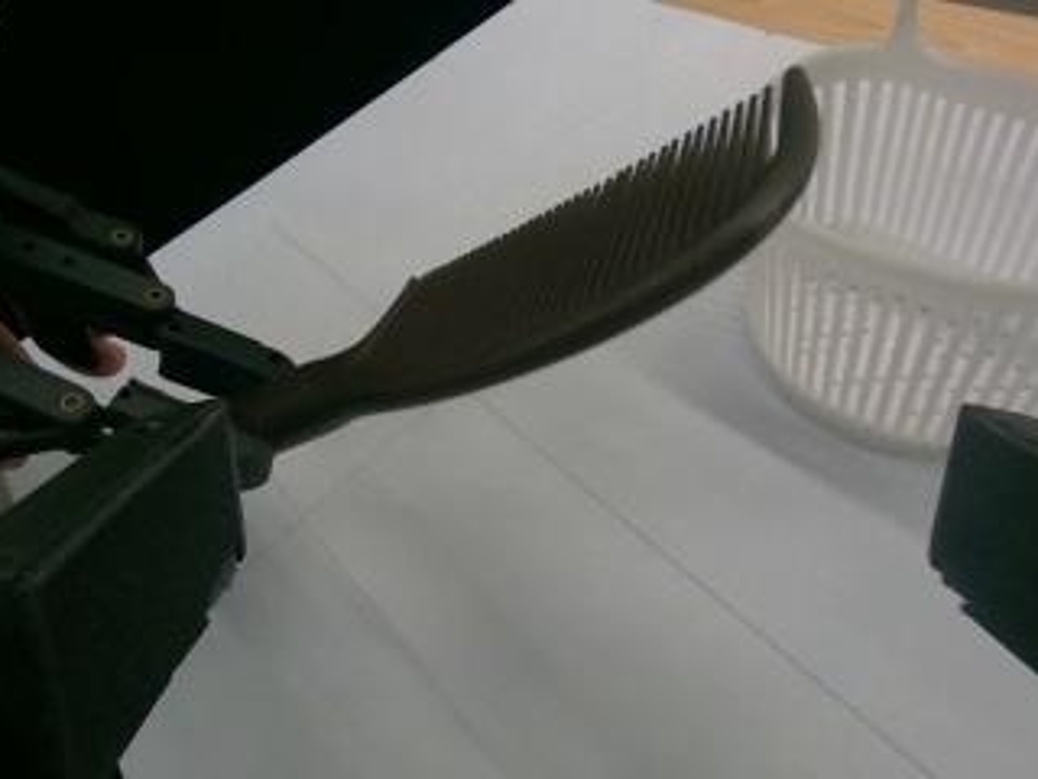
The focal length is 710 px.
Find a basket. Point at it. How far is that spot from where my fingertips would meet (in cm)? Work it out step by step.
Where the fingertips would meet: at (573, 442), depth ≈ 11.2 cm
Basket: at (984, 251), depth ≈ 27.4 cm
Forward = object depth - fingertip depth = 27.4 - 11.2 = 16.2 cm
Right of the fingertips ≈ 17.4 cm
Down from the fingertips ≈ -6.3 cm
Straight-line distance = √(forward² + right² + down²) = √(16.2² + 17.4² + (-6.3)²) = 24.6 cm
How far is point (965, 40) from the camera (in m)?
0.415
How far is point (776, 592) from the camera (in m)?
0.242
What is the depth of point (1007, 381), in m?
0.219
